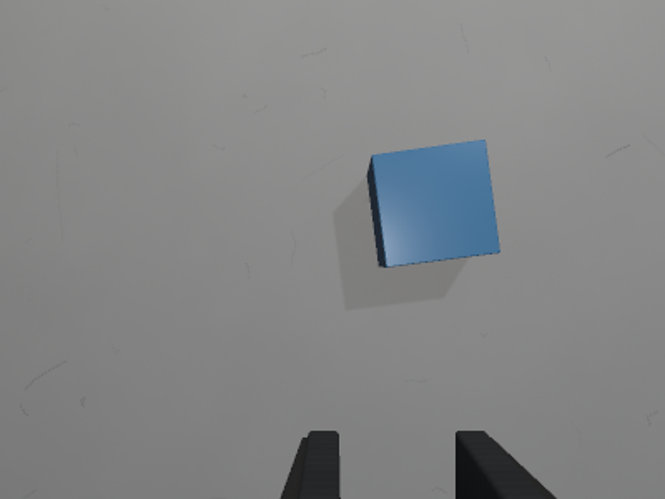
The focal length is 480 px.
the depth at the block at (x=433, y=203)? The block at (x=433, y=203) is at a depth of 16.8 centimetres.
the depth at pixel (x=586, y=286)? Pixel (x=586, y=286) is at a depth of 20.5 centimetres.
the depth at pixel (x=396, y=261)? Pixel (x=396, y=261) is at a depth of 16.8 centimetres.
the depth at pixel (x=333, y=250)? Pixel (x=333, y=250) is at a depth of 20.9 centimetres.
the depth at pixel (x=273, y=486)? Pixel (x=273, y=486) is at a depth of 20.6 centimetres.
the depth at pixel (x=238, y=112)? Pixel (x=238, y=112) is at a depth of 21.2 centimetres.
